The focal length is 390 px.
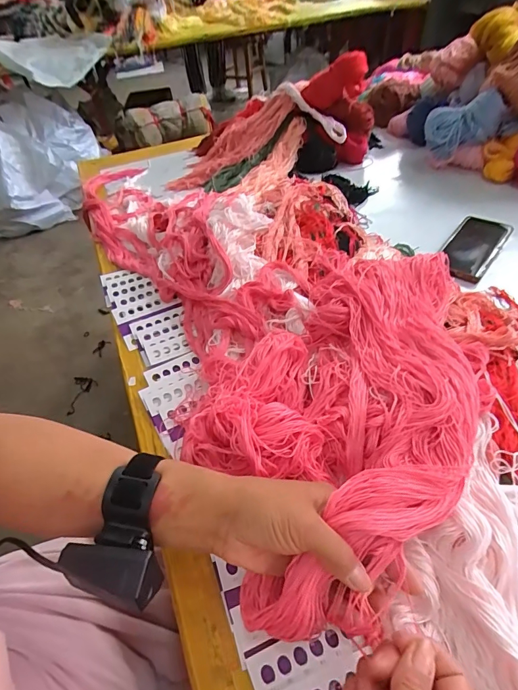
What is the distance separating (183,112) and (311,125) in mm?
1239

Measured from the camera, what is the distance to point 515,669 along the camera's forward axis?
245mm

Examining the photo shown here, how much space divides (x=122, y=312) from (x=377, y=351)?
37.1cm

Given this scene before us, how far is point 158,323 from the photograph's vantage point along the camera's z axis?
55.4 centimetres

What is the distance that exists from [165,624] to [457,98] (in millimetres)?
1071

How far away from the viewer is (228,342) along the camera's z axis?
19.21 inches

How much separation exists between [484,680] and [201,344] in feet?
1.356

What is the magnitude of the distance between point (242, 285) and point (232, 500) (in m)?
0.318

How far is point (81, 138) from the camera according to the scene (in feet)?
7.413

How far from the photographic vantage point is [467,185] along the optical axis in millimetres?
793

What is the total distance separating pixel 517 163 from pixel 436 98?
262 mm

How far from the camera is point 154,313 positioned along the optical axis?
1.871 feet

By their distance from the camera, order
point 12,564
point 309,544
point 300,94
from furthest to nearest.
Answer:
1. point 300,94
2. point 12,564
3. point 309,544

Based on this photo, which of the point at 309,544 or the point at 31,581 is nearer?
the point at 309,544

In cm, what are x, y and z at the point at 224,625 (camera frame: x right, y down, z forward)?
(-2.8, 22.4, 29.8)

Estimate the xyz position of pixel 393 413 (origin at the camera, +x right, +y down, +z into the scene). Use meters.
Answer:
(0.116, 0.060, 0.334)

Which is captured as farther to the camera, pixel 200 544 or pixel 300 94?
pixel 300 94

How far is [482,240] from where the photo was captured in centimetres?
63.6

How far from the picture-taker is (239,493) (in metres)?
0.269

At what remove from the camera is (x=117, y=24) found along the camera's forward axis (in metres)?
1.942

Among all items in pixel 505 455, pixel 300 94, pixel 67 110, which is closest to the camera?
pixel 505 455

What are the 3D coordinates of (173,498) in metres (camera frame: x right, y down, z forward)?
(-0.062, 0.112, 0.276)

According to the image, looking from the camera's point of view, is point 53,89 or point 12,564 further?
point 53,89
